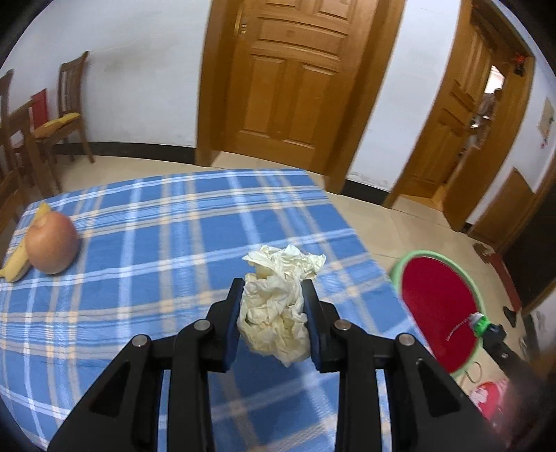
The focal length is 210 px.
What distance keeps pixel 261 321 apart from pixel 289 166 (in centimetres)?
151.2

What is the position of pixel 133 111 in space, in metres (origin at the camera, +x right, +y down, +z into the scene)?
(-0.943, -0.791, 1.028)

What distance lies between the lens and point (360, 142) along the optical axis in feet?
3.642

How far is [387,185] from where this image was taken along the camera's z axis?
1.294 m

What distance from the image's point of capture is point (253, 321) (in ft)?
0.288

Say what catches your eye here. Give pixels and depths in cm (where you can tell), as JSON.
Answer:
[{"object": "banana peel", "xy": [17, 259]}, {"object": "apple", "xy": [52, 243]}, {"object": "crumpled cream paper wad", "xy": [275, 313], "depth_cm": 8.8}, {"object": "basin", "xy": [438, 306]}, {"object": "closed door", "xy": [288, 80], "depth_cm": 109.1}, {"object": "blue plaid tablecloth", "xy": [156, 223], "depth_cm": 23.5}]

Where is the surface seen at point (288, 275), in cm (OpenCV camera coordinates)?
(0.7, 2.4, 11.0)

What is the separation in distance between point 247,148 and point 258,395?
151.8 cm

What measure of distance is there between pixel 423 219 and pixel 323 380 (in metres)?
1.776

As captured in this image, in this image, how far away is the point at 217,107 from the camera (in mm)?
1131

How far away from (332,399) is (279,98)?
4.732 ft

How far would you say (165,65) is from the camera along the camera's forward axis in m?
0.831

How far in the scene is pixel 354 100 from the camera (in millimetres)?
1032

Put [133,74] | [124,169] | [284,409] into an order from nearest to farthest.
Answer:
[284,409] → [133,74] → [124,169]

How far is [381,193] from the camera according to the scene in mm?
1338

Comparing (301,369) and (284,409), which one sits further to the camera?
(301,369)

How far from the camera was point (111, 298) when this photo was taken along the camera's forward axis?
157 mm

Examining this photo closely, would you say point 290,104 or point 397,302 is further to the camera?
point 290,104
